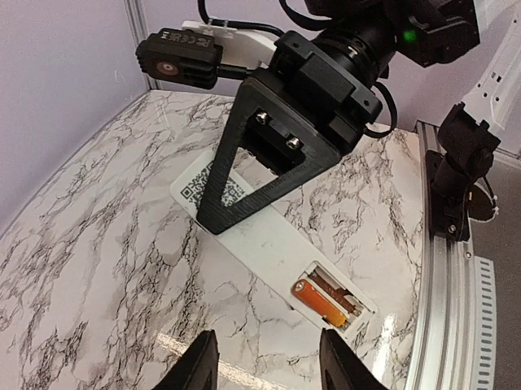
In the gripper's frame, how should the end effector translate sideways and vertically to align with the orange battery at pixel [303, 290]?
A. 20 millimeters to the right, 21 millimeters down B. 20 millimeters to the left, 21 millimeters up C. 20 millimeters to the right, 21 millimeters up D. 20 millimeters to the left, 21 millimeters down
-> A.
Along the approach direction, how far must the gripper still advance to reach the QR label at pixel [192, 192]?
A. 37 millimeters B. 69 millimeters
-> B.
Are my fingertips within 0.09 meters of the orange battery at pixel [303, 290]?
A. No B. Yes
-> B.
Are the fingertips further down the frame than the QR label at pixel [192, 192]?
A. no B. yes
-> B.
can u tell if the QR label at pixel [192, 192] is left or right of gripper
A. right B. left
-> B.
